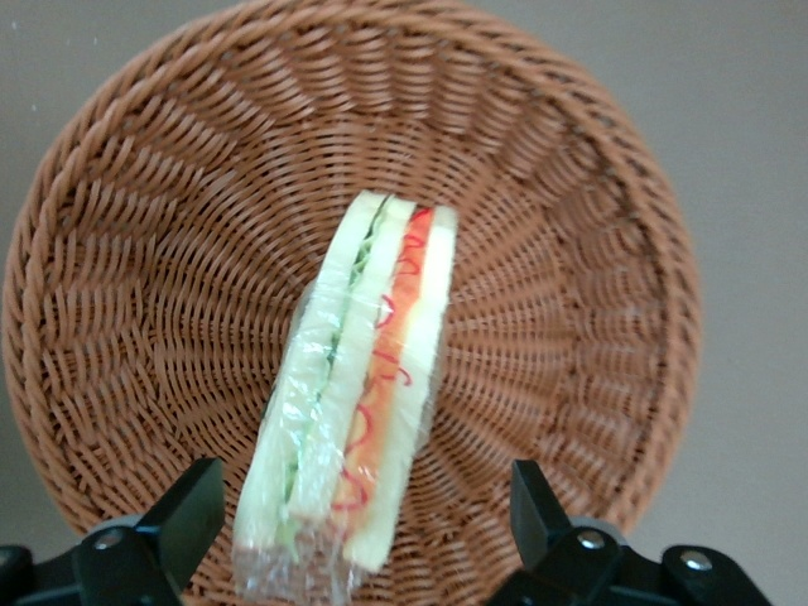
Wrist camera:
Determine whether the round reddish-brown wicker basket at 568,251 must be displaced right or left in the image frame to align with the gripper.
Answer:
left
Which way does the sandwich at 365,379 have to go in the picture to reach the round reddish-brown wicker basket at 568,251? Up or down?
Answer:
up
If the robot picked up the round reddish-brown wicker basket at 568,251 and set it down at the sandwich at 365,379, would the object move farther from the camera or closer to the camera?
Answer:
closer
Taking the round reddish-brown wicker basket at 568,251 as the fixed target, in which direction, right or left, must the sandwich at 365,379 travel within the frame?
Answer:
right
